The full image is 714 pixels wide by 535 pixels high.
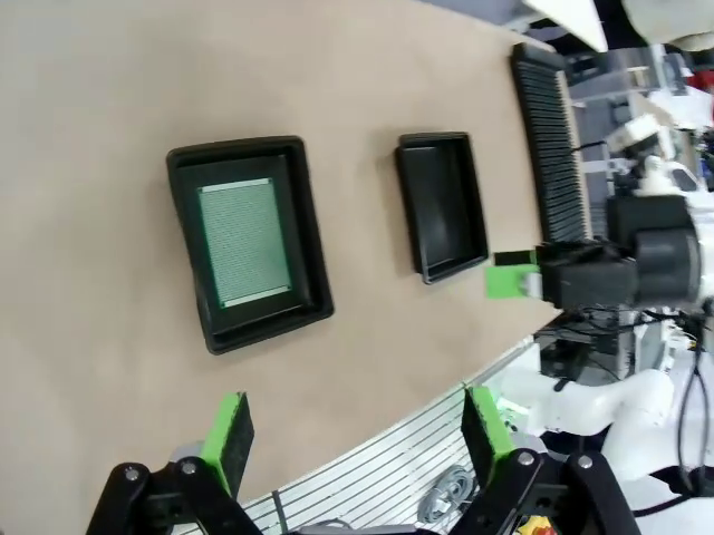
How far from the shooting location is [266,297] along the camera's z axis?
40.8 centimetres

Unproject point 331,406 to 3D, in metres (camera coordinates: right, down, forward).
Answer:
(-0.031, 0.159, 0.462)

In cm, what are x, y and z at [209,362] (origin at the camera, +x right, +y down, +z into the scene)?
(-14.7, 8.9, 37.4)

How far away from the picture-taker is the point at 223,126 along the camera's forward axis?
37.0cm

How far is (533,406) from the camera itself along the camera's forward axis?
2.645 feet

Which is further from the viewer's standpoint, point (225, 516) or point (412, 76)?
point (412, 76)

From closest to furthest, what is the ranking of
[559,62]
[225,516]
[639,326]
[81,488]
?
[225,516] < [81,488] < [559,62] < [639,326]

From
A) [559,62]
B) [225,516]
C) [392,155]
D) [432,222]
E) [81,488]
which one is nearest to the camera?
[225,516]

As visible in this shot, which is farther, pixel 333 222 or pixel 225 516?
pixel 333 222

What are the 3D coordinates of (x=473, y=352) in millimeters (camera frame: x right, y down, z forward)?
(183, 126, 612)

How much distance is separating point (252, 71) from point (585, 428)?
88.6 cm

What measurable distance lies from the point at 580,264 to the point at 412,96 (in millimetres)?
370

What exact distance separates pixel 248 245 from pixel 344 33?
0.959 feet

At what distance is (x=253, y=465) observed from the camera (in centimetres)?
40.5

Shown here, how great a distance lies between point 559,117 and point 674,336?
2.099 metres

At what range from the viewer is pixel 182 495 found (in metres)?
0.088

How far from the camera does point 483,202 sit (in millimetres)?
611

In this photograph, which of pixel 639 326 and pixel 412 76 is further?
pixel 639 326

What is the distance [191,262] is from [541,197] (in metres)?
0.632

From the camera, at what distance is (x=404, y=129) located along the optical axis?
50.9 cm

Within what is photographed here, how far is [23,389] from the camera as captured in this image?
264mm

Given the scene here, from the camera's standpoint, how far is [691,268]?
8.65 inches

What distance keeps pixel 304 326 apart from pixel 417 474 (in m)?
0.537
